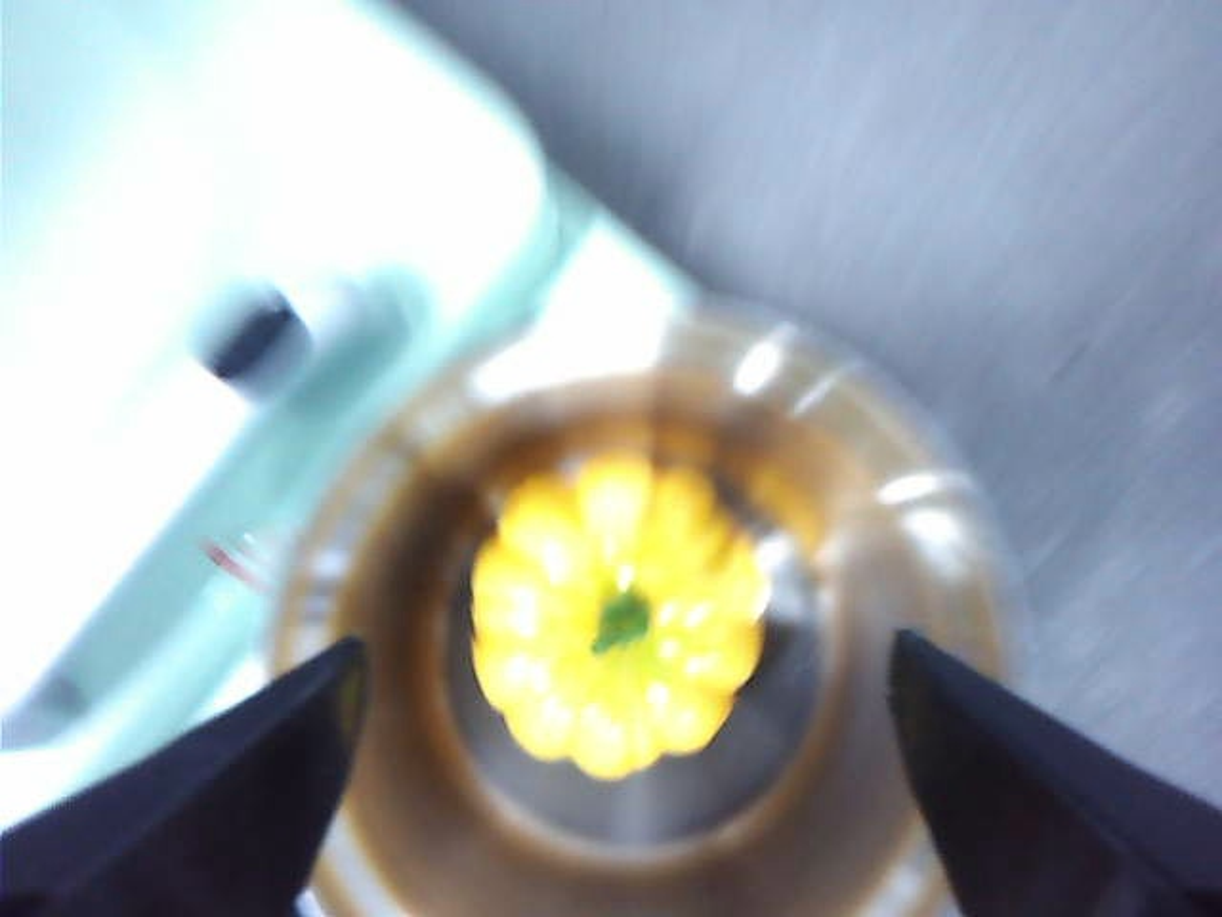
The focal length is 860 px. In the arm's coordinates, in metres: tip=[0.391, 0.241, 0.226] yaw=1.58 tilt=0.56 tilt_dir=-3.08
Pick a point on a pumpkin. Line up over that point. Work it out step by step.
Pumpkin: at (615, 633)
Going straight down, the gripper lands at: (640, 646)
Error right in the picture ≈ -0.006 m
Error up in the picture ≈ 0.003 m
Picture right, in the arm's axes = (cos(yaw), sin(yaw)) = (cos(1.58), sin(1.58)) = (-0.009, 1.000)
Picture up, in the arm's axes = (-sin(yaw), cos(yaw)) = (-1.000, -0.009)
Move = error right × picture right + error up × picture up = -0.006 × (-0.009, 1.000) + 0.003 × (-1.000, -0.009) = (-0.003, -0.006) m
Target = tip + move = (0.391, 0.241) + (-0.003, -0.006) = (0.388, 0.235) m
Distance to move = √((-0.003)² + (-0.006)²) = 0.007 m
Lined up before moving (within 0.02 m)? 0.007 < 0.02, so yes
